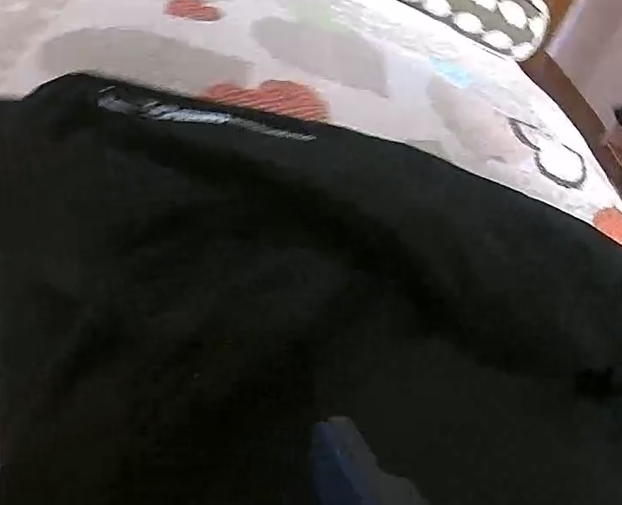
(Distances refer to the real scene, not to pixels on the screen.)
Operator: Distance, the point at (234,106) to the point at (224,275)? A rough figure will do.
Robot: 0.15 m
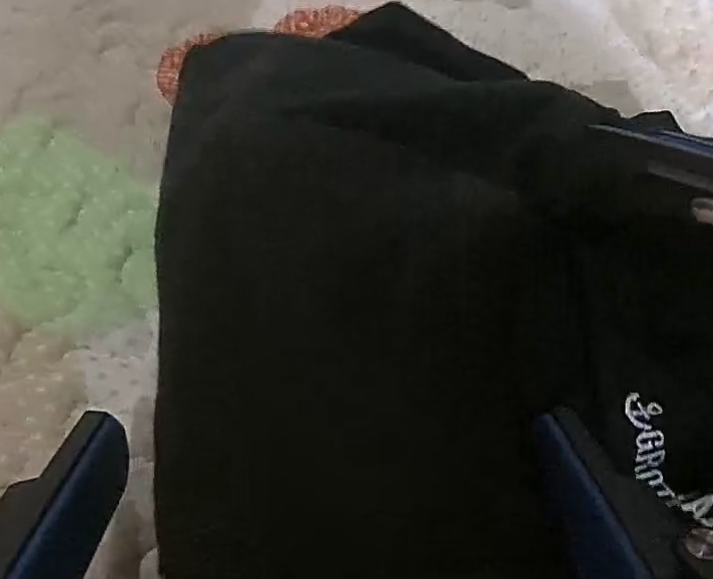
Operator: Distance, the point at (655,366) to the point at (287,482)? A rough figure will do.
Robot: 0.08 m
